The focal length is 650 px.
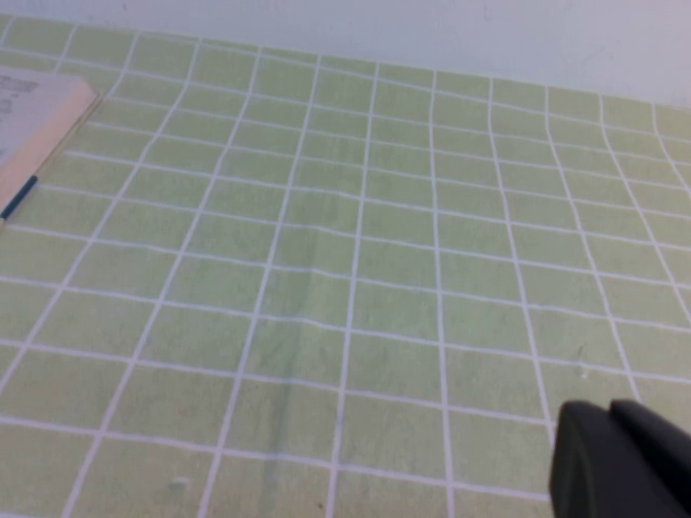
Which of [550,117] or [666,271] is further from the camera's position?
[550,117]

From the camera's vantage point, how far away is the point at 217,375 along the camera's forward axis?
0.298 metres

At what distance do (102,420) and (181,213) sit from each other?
14.7 cm

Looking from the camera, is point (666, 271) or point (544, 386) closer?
point (544, 386)

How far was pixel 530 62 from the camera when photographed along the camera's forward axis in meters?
0.549

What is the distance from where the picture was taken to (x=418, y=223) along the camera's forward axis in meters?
0.407

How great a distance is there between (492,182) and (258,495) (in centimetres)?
28.2

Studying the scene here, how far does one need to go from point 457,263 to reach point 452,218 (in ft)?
0.148

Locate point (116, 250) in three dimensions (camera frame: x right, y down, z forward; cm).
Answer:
(-12.2, -1.2, 35.3)

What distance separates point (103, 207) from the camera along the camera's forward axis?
0.379 metres

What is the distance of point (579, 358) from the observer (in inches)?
13.25

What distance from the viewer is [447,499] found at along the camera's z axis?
268mm

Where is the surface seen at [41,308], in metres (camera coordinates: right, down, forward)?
(-0.144, 0.017, 0.315)

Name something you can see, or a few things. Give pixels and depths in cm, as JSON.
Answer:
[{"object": "book", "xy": [32, 119], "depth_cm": 41.3}]

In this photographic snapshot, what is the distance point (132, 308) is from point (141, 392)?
0.053 meters

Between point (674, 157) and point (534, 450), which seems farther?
point (674, 157)

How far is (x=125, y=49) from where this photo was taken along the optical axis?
51.8 centimetres

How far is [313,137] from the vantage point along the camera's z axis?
1.539ft
